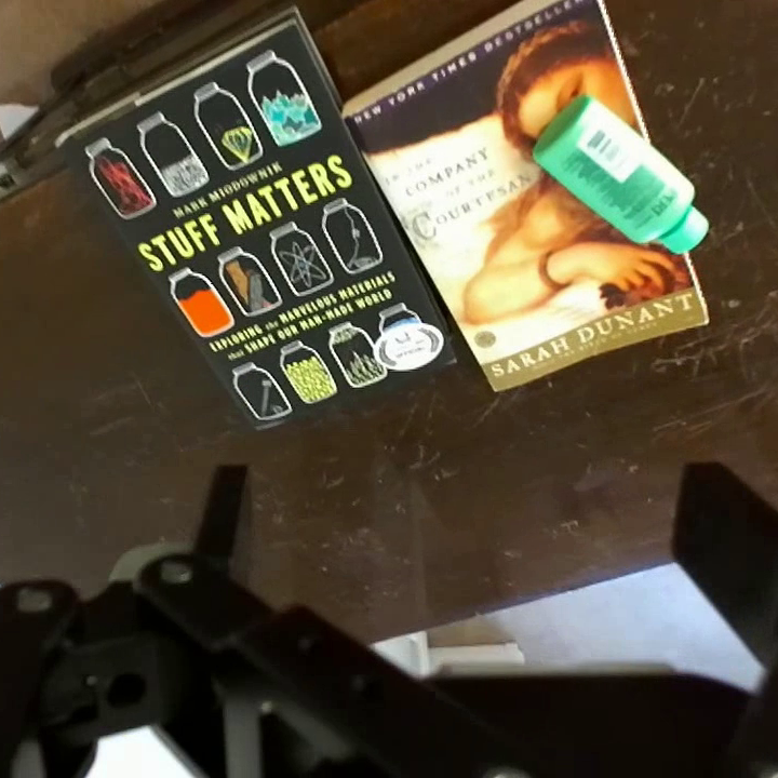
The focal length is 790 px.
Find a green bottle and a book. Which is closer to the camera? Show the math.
Green bottle: at (595, 155), depth ≈ 38.3 cm
Book: at (220, 169), depth ≈ 42.2 cm
Comparison: 38.3 < 42.2
Closer to the camera: green bottle
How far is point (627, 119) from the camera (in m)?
0.392
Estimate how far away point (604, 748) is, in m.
0.085
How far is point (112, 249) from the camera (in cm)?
48.4
